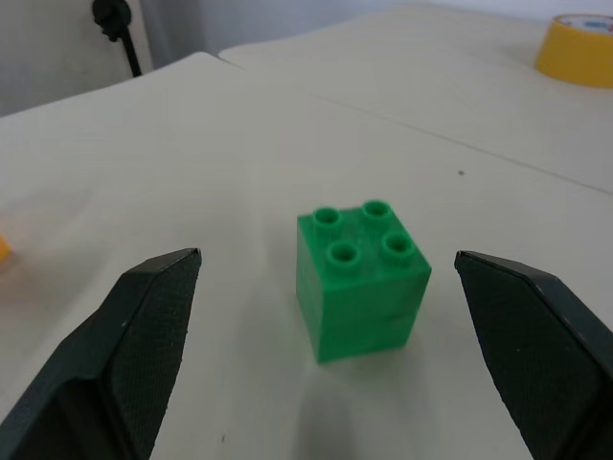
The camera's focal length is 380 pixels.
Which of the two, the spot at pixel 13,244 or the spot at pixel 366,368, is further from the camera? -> spot at pixel 13,244
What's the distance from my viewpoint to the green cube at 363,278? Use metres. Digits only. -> 0.109
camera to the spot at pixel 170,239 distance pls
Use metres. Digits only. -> 0.173
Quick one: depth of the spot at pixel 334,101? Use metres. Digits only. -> 0.298
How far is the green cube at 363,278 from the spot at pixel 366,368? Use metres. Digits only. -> 0.036
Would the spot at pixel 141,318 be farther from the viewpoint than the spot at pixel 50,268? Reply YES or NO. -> NO.
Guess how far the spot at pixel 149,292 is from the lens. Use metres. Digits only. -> 0.070
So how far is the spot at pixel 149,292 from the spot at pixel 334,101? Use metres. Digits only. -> 0.260
